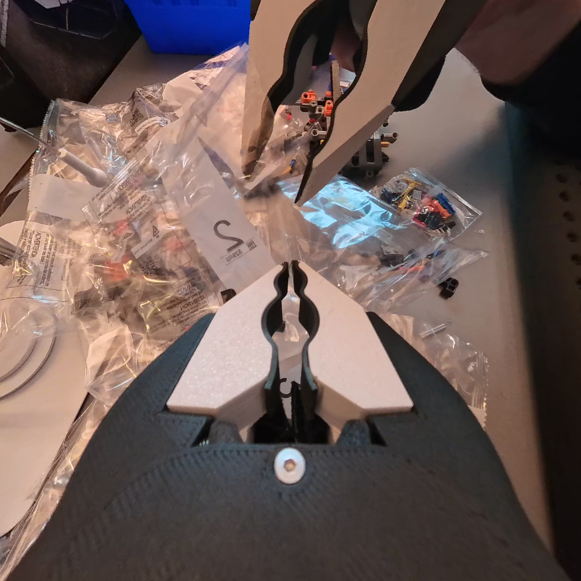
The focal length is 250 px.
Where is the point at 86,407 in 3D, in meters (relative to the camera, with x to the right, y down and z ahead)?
(-0.153, 0.088, 0.191)

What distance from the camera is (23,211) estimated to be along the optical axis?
0.26m

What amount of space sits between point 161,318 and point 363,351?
0.17 metres

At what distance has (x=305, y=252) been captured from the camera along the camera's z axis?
0.23m

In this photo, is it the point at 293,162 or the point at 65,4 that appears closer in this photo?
the point at 293,162

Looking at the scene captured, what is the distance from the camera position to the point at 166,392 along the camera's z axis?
0.07 metres

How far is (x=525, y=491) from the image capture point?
165 mm

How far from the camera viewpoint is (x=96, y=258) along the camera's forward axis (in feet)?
0.70

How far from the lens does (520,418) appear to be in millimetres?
181

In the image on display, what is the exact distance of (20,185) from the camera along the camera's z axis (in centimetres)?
26.9

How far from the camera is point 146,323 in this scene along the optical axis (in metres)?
0.20

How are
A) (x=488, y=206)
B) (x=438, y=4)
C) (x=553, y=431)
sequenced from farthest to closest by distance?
(x=488, y=206)
(x=553, y=431)
(x=438, y=4)

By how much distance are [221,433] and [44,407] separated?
0.22 m

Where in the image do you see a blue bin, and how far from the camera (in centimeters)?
(186, 19), 32.1 centimeters

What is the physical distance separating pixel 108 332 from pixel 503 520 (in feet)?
0.79

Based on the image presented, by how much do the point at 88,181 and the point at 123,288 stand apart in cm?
10.7

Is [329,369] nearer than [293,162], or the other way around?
[329,369]

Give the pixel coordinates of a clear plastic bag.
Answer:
(232,230)

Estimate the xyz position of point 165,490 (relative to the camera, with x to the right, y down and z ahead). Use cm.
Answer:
(-2.3, 3.6, 4.6)
